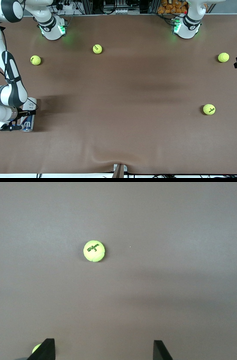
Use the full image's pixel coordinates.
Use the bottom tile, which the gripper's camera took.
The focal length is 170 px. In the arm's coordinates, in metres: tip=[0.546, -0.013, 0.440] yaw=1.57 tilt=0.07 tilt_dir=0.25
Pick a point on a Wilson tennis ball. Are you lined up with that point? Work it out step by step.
Wilson tennis ball: at (93, 251)
Spot straight below the gripper: (109, 284)
Offset right in the picture ≈ -0.046 m
Offset up in the picture ≈ 0.114 m
Picture right, in the arm's axes = (cos(yaw), sin(yaw)) = (cos(1.57), sin(1.57)) = (0.001, 1.000)
Picture up, in the arm's axes = (-sin(yaw), cos(yaw)) = (-1.000, 0.001)
Move = offset right * picture right + offset up * picture up = -0.046 * (0.001, 1.000) + 0.114 * (-1.000, 0.001) = (-0.114, -0.046) m
Goal = tip + move = (0.546, -0.013) + (-0.114, -0.046) = (0.432, -0.059) m
Length of the move = sqrt((-0.114)^2 + (-0.046)^2) = 0.123 m
Lined up (within 0.02 m)? 0.123 >= 0.02, so no
